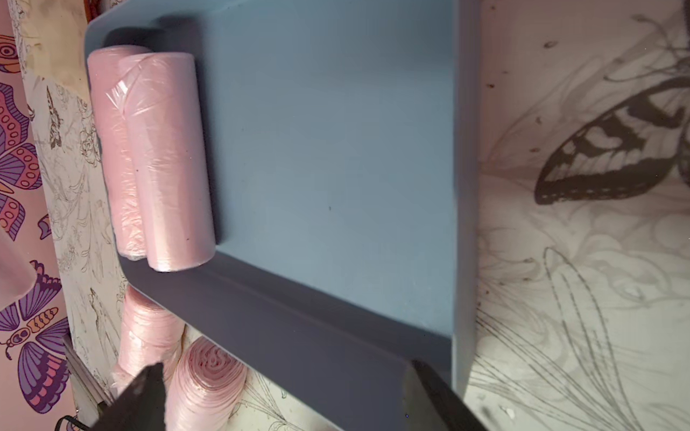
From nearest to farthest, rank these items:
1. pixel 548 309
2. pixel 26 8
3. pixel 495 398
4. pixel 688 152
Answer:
pixel 688 152
pixel 548 309
pixel 495 398
pixel 26 8

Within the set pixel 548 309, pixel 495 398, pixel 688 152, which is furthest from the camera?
pixel 495 398

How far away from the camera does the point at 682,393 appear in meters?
0.13

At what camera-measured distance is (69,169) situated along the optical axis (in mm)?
438

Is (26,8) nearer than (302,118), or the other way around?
(302,118)

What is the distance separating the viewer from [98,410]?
55.9 cm

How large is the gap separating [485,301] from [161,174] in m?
0.18

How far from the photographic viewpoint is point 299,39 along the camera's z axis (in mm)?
168

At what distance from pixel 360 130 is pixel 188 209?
12.2 centimetres

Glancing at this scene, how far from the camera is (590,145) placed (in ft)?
0.40

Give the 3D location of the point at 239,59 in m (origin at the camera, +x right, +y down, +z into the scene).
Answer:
(-0.061, -0.083, 0.194)

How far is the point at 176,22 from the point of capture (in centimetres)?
21.7

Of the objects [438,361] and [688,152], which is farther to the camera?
[438,361]

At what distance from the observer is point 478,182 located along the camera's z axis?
0.14 m

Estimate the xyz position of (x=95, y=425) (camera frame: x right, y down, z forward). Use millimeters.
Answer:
(-51, 40, 70)

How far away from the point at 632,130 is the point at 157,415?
0.481 feet

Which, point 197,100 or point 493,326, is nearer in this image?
point 493,326

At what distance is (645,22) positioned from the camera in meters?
0.11

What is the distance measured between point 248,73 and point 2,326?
2.456 ft

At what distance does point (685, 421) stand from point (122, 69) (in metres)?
0.27

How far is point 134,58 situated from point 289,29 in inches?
3.66

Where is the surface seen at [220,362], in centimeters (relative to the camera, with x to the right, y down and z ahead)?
(-8.5, 9.1, 24.1)

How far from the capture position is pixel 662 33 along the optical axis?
10.6 cm
